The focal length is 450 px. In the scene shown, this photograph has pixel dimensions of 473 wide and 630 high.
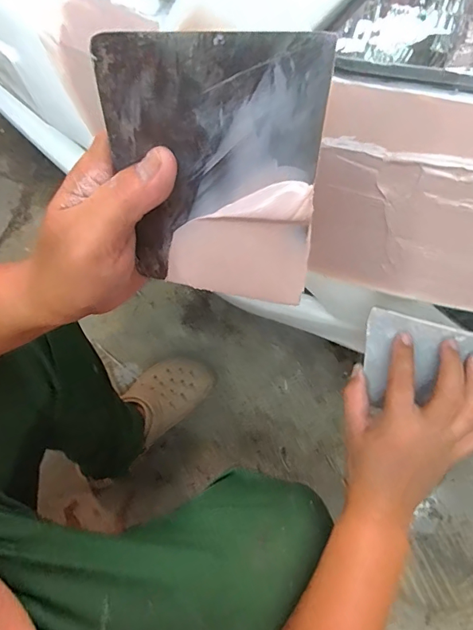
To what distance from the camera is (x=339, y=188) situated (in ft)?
1.05

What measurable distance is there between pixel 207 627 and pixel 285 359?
0.54m

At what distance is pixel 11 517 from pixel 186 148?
38.5cm

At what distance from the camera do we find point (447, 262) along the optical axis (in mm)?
347

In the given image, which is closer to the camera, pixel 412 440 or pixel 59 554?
pixel 412 440

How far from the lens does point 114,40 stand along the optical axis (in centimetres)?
17.7

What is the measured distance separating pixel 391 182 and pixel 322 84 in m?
0.14

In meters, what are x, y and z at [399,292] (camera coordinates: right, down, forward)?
(0.152, -0.022, 0.407)

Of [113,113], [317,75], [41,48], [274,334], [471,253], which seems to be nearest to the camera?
[317,75]

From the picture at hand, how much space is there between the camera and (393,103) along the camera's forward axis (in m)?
0.27

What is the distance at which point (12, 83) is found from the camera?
0.50m

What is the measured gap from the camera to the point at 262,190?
21.5cm

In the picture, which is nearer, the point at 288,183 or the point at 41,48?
the point at 288,183

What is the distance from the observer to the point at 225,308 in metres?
0.95

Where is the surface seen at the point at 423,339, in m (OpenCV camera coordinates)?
(0.168, 0.021, 0.391)

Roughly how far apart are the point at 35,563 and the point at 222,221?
36.8 centimetres

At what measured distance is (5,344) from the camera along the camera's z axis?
0.989 feet

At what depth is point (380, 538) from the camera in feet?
1.24

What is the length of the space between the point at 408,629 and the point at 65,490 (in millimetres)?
621

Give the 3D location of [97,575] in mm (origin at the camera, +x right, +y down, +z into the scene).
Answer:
(-124, 236, 416)

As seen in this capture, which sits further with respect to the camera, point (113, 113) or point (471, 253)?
point (471, 253)

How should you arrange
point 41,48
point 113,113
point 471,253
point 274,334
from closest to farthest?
1. point 113,113
2. point 471,253
3. point 41,48
4. point 274,334

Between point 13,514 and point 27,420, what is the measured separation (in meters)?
0.08
